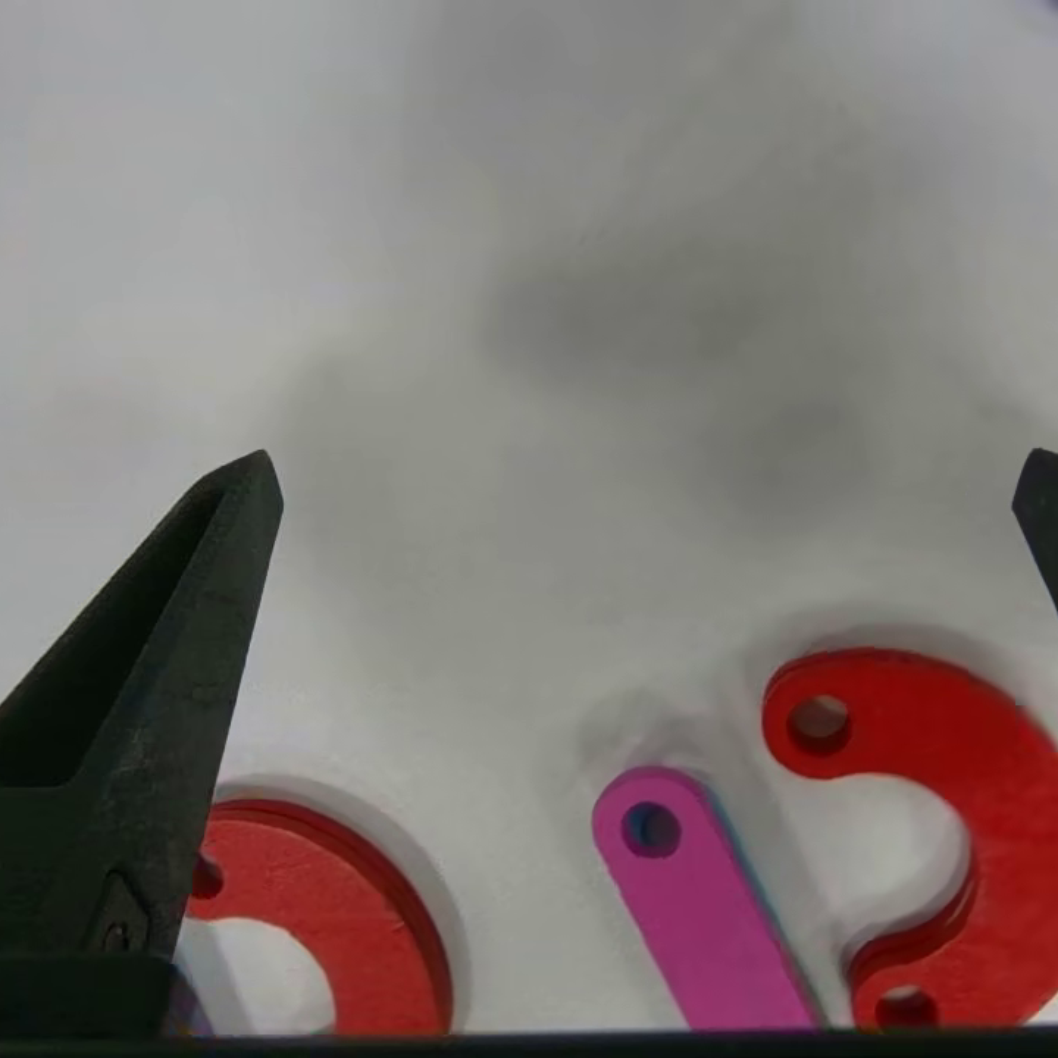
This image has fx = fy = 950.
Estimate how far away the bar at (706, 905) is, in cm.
15.8
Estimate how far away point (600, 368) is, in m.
0.15
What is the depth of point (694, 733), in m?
0.16
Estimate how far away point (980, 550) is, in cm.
14.6
